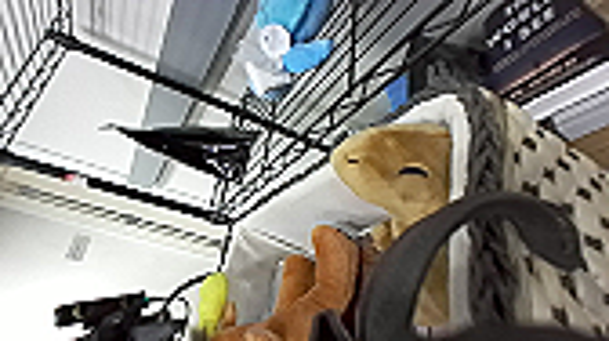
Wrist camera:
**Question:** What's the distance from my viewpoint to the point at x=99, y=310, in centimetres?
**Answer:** 43.3 cm

